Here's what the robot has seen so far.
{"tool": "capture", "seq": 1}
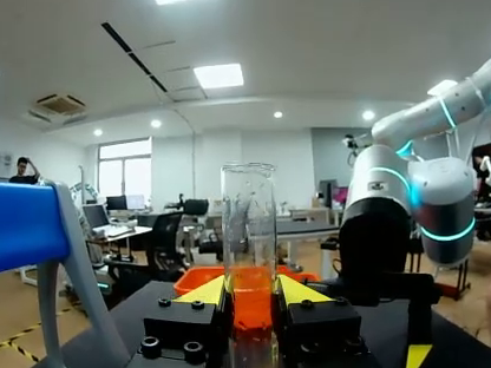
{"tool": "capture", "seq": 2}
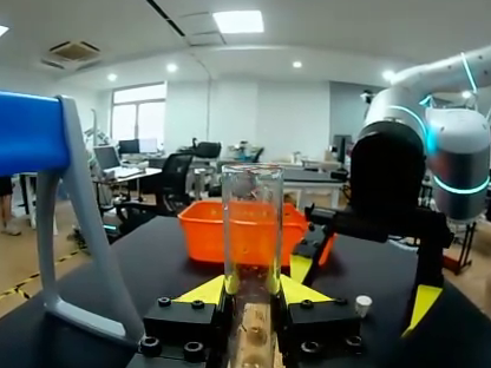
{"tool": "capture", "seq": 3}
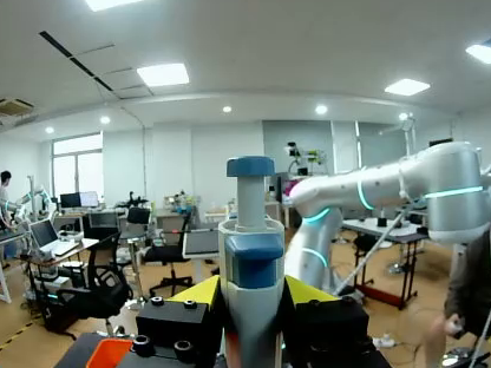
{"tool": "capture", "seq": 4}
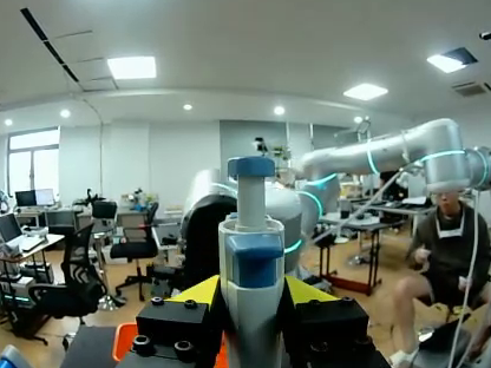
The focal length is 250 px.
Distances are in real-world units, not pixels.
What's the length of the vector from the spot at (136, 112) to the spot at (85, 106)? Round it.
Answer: About 1.1 m.
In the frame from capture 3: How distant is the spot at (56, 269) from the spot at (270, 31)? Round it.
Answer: About 3.6 m.
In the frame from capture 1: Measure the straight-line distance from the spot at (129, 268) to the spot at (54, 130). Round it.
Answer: About 4.3 m.
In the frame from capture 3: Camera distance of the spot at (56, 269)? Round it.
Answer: About 2.2 m.
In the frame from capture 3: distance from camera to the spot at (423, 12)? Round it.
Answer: About 1.4 m.
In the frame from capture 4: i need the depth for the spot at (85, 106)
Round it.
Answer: About 3.5 m.
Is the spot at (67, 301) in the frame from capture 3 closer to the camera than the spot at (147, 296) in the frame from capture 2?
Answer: No.
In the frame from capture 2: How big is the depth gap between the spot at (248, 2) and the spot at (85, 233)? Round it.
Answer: About 2.1 m.
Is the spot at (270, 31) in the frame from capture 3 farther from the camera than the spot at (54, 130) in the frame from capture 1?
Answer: No.
